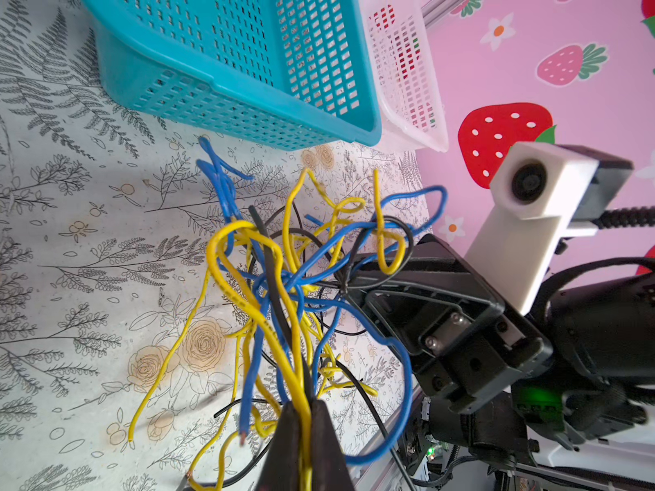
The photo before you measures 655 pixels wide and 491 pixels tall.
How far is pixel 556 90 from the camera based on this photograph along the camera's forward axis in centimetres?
59.3

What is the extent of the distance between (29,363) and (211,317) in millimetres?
110

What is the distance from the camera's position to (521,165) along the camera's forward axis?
0.159 m

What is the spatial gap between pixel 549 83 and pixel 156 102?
0.719 meters

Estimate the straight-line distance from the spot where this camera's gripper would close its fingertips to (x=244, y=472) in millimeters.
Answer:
186

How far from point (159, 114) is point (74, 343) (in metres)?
0.167

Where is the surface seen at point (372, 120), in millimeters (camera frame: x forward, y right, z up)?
(298, 45, 121)

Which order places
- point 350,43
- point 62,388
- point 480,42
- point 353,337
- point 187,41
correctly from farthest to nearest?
point 480,42, point 353,337, point 350,43, point 187,41, point 62,388

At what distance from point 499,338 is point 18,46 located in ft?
1.108

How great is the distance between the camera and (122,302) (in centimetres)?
17.7

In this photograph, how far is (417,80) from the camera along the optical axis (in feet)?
1.750

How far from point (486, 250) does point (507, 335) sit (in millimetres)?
50

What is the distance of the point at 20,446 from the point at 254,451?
0.521 feet

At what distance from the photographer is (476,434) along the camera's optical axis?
395 mm

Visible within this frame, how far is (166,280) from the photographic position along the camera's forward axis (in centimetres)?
20.2

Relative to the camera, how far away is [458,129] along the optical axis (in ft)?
2.299

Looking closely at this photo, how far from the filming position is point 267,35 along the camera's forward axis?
34.6cm

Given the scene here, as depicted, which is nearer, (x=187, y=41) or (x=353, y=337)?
(x=187, y=41)

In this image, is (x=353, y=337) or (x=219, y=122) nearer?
(x=219, y=122)

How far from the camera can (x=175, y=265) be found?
210 millimetres

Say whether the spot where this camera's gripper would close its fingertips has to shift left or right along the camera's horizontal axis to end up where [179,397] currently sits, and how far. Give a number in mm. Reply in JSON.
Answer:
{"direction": "left", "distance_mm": 103}

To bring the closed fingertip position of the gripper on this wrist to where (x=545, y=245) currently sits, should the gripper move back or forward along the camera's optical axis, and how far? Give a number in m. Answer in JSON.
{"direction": "forward", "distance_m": 0.060}

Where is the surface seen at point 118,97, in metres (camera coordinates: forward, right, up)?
(0.188, -0.150, 0.098)

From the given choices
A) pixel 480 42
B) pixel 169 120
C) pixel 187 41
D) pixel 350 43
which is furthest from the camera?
pixel 480 42

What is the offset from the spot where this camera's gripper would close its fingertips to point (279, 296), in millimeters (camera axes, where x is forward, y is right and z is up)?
(11, -10, 37)

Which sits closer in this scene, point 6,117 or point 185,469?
point 6,117

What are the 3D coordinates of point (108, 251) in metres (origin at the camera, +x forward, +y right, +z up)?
(0.177, -0.152, -0.004)
